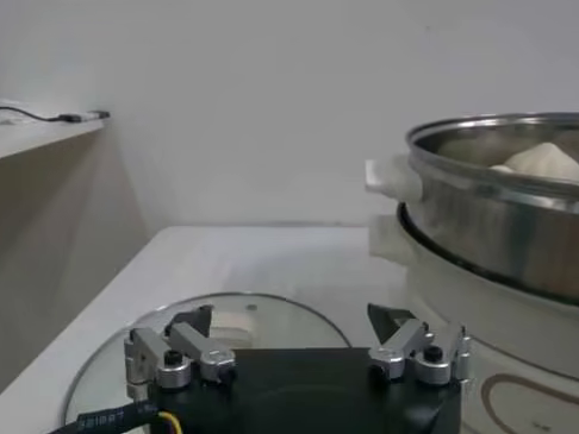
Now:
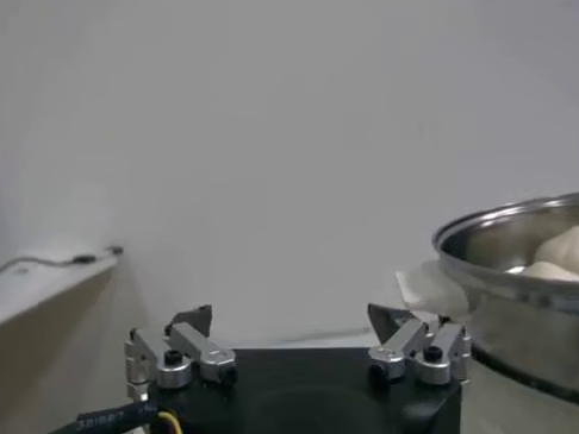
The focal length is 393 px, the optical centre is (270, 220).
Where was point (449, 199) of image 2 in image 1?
[441, 107]
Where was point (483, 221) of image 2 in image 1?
[460, 128]
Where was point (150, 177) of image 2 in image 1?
[141, 40]
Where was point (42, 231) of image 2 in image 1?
[25, 83]
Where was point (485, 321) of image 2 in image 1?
[434, 209]
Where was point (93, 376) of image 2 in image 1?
[76, 233]
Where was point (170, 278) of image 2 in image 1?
[155, 150]
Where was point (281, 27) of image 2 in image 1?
out of view
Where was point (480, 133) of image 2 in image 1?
[489, 42]
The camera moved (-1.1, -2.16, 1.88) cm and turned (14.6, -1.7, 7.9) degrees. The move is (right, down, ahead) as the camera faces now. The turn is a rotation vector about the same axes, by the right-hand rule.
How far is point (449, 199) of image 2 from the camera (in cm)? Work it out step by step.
In image 1: (441, 107)
Lens distortion: small
Corrected for the turn = (441, 107) rotated by (-14.6, 1.7, -7.9) degrees = (437, 187)
Disparity in x = 437 - 449 = -12 px
Pixels from centre = 437 - 270 = 167 px
Depth = (focal length · move right - pixels from centre · move ahead) / disparity = (393 · (-1.1) - 167 · 1.88) / (-12) = (-432.3 - 313.96) / (-12) = -746.26 / (-12) = 62.2 cm
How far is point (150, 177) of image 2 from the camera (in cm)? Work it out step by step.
In image 1: (141, 40)
Lens distortion: small
Corrected for the turn = (141, 40) rotated by (-14.6, 1.7, -7.9) degrees = (148, 168)
Disparity in y = 168 - 177 = -9 px, too small to triangulate
Estimated depth ≈ 69.6 cm
